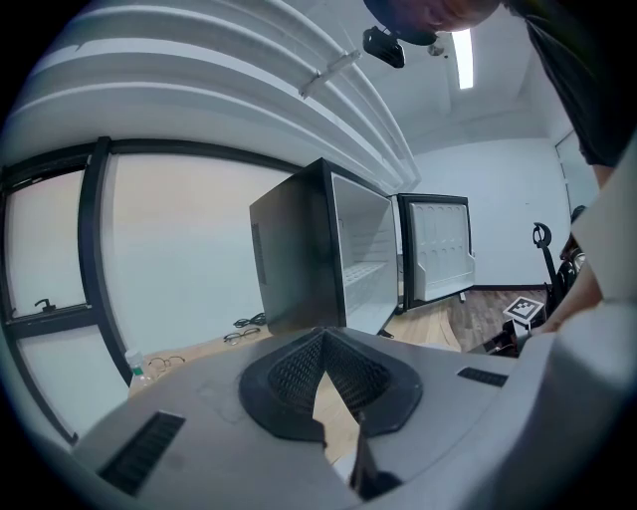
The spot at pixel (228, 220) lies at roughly 83.9 centimeters from the camera.
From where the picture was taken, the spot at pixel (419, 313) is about 54.0 centimeters away.
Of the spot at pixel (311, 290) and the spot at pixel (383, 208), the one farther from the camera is the spot at pixel (383, 208).
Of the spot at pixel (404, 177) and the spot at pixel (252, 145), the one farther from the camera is the spot at pixel (404, 177).
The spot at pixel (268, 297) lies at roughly 45.9 centimeters from the camera.
